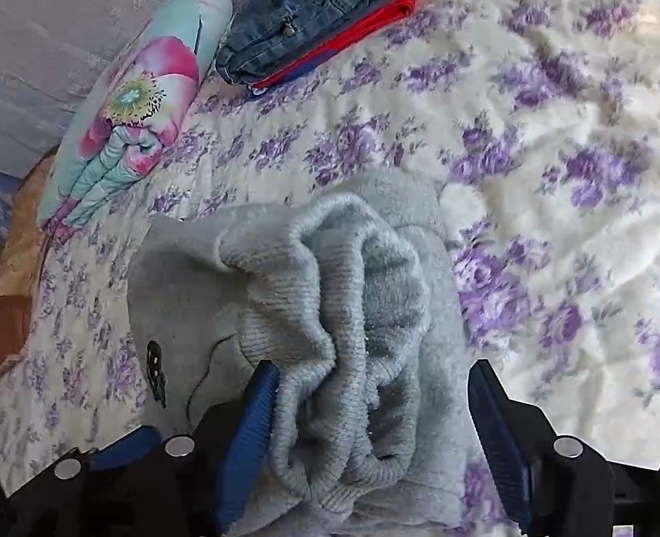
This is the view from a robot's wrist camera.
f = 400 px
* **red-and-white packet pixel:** Not in view
